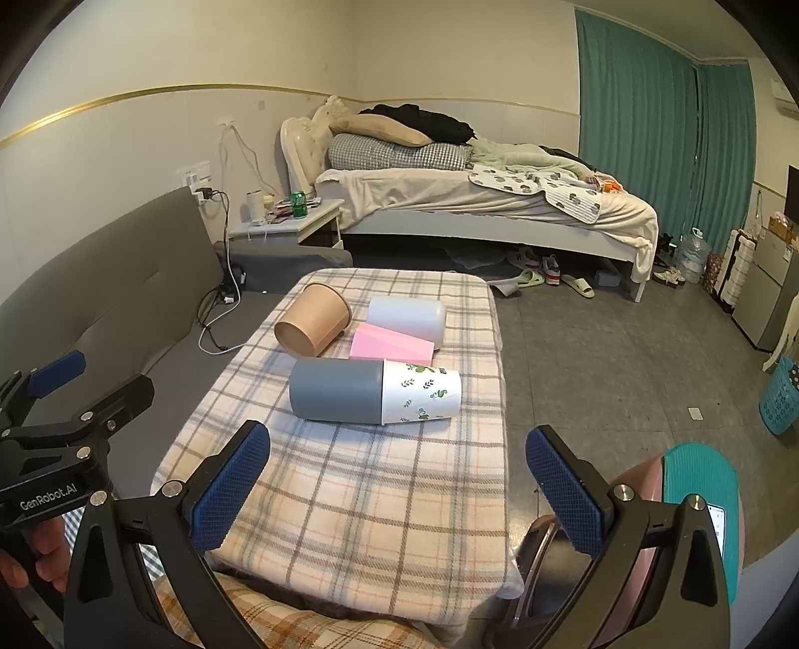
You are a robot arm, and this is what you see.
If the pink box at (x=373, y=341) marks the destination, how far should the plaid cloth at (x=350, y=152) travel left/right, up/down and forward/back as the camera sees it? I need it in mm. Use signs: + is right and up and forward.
(258, -1096, -1220)
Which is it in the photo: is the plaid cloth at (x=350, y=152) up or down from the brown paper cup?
up
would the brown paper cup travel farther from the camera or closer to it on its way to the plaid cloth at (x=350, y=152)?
farther
